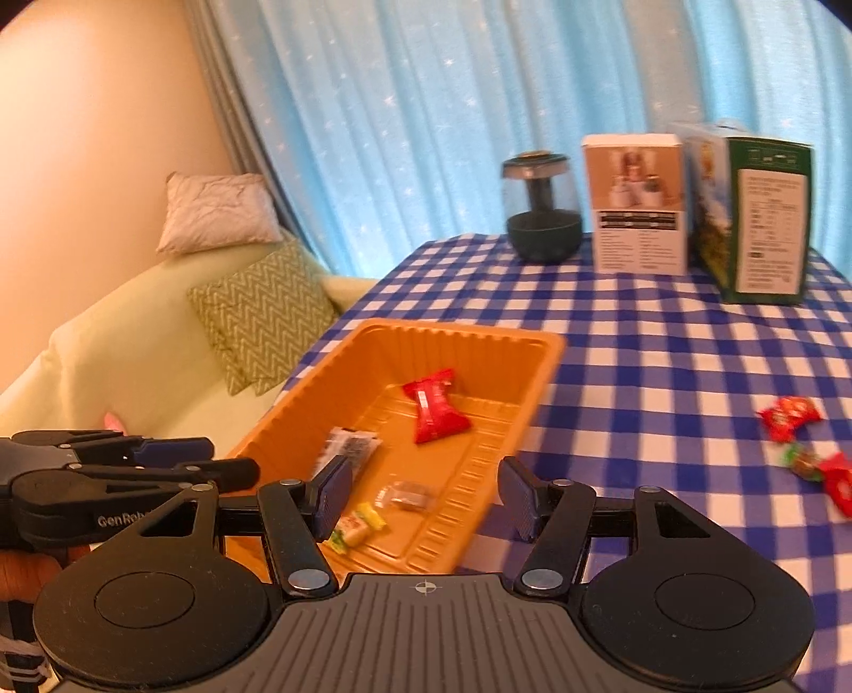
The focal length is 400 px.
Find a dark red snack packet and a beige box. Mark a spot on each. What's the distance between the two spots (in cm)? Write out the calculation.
Dark red snack packet: at (439, 419), depth ≈ 33.4 cm
Beige box: at (634, 174), depth ≈ 40.8 cm
Difference across the image ≈ 38.2 cm
Depth difference = 40.8 − 33.4 = 7.4 cm
Straight-line distance = √(difference across the image² + depth difference²) = √(38.2² + 7.4²) = 38.9 cm
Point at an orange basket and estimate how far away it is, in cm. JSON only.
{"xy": [504, 369], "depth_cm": 34.3}
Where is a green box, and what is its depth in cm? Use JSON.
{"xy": [738, 184], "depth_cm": 29.0}
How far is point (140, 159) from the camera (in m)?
1.056
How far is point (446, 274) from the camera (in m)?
0.624
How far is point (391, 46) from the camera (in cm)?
73.6
